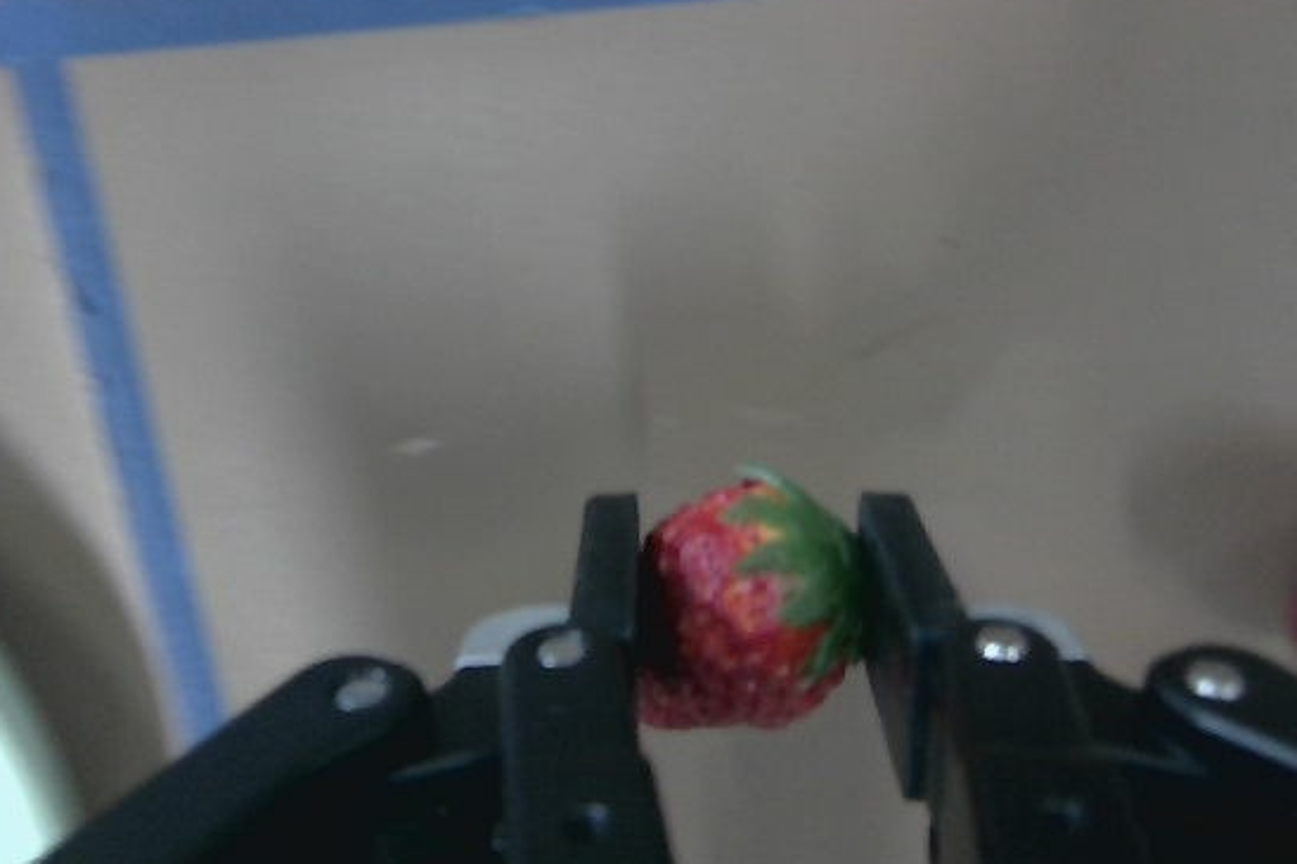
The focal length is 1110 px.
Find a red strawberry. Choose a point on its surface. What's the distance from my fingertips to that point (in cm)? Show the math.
Where the fingertips would meet: at (751, 569), depth ≈ 15.9 cm
Red strawberry: at (741, 602), depth ≈ 13.8 cm
Ahead = object depth - fingertip depth = 13.8 - 15.9 = -2.1 cm
Right of the fingertips ≈ -0.3 cm
Down from the fingertips ≈ -0.1 cm
Total distance = √(ahead² + right² + down²) = √((-2.1)² + (-0.3)² + (-0.1)²) = 2.1 cm
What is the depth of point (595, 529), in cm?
14.3
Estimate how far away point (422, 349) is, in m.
0.18
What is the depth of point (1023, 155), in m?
0.17
